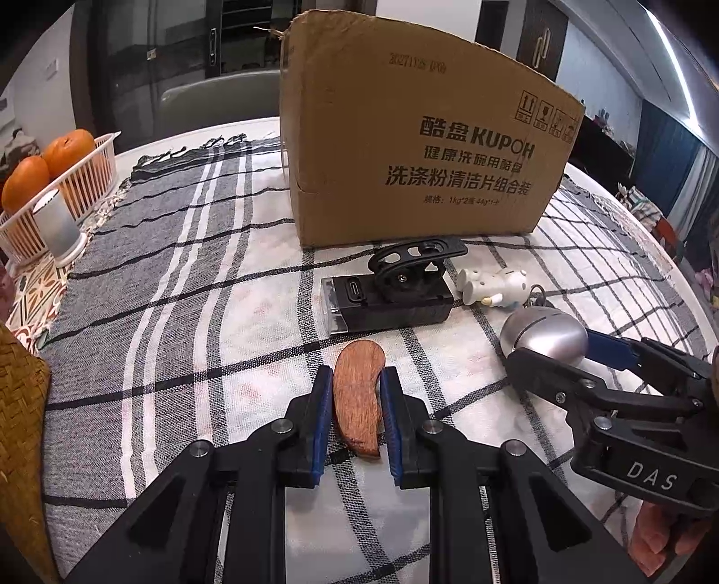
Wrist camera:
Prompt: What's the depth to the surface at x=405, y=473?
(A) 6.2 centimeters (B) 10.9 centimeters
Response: (A)

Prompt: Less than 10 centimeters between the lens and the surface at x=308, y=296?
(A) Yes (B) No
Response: (B)

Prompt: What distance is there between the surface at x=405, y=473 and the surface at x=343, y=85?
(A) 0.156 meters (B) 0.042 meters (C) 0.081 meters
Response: (A)

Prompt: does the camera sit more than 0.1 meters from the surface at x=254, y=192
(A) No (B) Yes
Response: (B)

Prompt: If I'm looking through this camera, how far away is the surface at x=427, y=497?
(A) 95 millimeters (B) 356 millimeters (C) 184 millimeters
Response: (A)

